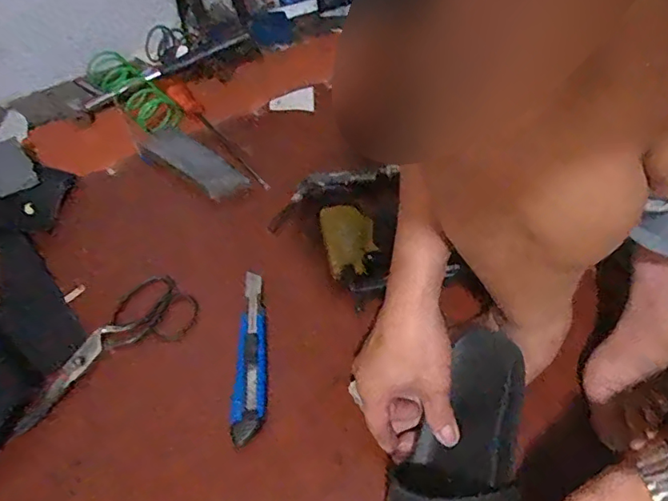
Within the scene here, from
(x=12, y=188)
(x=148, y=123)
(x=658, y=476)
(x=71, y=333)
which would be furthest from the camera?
(x=148, y=123)

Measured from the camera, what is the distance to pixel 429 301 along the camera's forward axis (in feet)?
1.328

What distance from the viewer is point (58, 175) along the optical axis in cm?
67.5

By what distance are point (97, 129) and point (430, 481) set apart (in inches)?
23.81

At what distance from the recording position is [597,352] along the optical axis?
0.490m

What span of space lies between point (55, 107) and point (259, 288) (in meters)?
0.389

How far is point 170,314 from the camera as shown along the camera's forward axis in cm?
56.9

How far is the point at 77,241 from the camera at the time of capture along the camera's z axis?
2.042 ft

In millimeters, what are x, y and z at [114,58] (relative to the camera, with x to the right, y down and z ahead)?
(-311, -273, 766)

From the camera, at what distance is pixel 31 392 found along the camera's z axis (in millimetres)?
514

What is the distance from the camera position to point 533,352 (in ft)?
1.478

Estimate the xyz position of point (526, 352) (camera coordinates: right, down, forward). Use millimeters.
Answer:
(171, 90, 448)

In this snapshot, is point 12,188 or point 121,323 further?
point 12,188

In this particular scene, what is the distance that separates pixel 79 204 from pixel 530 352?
0.549 metres

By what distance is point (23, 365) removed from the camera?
530mm

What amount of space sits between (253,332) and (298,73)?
46.7 centimetres

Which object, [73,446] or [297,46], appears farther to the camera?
[297,46]

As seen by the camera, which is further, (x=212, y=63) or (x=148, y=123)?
(x=212, y=63)

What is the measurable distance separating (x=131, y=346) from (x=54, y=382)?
74 millimetres

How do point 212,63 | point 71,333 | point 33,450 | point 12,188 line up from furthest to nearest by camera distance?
point 212,63
point 12,188
point 71,333
point 33,450

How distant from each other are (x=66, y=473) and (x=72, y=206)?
0.319 meters

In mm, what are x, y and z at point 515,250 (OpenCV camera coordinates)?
(114, 0, 316)

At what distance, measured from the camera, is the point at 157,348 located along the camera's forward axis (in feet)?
1.784
